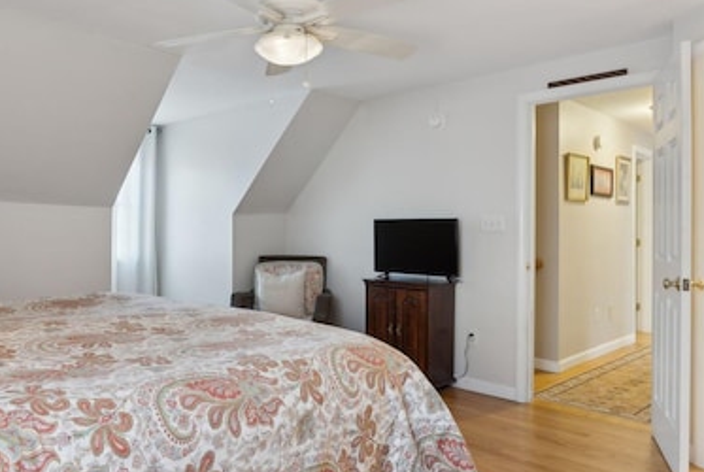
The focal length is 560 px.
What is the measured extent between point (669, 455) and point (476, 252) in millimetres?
1709

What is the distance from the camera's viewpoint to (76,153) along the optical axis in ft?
11.9

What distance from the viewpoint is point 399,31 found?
10.6ft

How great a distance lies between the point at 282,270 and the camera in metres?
5.01

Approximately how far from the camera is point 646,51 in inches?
144

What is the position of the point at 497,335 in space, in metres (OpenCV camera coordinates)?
(1.00, 0.71, 4.30)

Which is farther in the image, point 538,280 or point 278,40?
point 538,280

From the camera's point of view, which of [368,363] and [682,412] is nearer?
[368,363]

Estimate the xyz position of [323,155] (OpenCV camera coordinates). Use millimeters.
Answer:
(-285, -736, 5188)

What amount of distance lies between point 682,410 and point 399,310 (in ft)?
5.97

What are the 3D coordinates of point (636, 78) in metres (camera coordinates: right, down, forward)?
(1.64, -0.93, 3.67)

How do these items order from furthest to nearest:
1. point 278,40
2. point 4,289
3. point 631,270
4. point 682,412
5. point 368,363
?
point 631,270, point 4,289, point 682,412, point 278,40, point 368,363

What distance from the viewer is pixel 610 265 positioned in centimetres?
584

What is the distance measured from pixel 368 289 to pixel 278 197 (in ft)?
4.60

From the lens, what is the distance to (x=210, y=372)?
155 cm

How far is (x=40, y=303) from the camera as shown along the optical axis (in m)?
2.81

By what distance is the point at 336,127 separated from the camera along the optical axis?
4995 millimetres

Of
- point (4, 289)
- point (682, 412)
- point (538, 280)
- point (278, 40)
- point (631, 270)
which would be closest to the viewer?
point (278, 40)

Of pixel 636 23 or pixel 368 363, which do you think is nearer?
pixel 368 363

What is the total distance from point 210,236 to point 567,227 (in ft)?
10.2

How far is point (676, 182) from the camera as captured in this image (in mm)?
3093

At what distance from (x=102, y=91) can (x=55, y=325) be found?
1.75 metres

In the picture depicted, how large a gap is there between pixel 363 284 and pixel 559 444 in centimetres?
203
